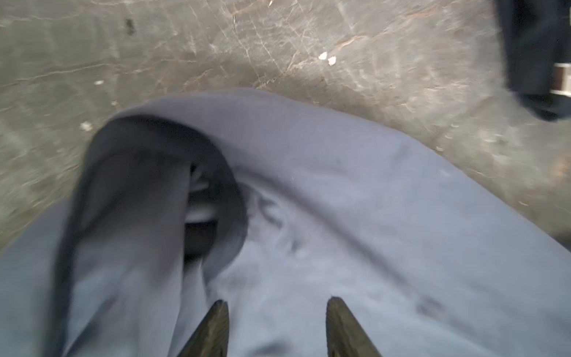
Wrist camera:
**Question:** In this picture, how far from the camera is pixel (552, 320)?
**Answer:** 18.5 cm

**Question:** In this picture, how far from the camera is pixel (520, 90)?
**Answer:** 20.5 cm

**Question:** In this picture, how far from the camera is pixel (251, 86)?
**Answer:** 17.2 cm

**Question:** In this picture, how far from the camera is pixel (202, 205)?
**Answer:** 14.4 cm

